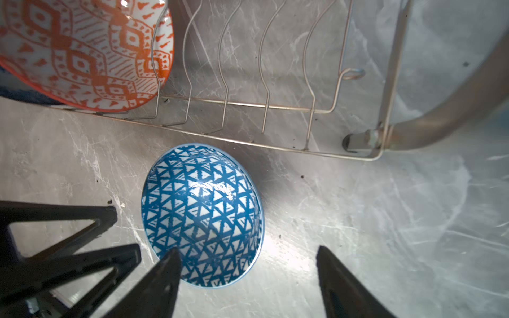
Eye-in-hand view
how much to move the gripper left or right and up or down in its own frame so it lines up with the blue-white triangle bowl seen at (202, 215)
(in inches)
It's 1.9 inches to the left and 2.2 inches down.

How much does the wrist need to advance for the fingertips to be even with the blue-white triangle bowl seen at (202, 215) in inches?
Approximately 3.3 inches.

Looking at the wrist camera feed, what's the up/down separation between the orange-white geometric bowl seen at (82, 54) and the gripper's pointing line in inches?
Moving 3.5 inches up aligns it.

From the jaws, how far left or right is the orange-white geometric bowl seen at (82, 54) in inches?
I'd say 5.2 inches to the left.

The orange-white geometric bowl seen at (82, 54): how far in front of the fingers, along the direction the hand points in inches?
Around 4.0 inches to go.

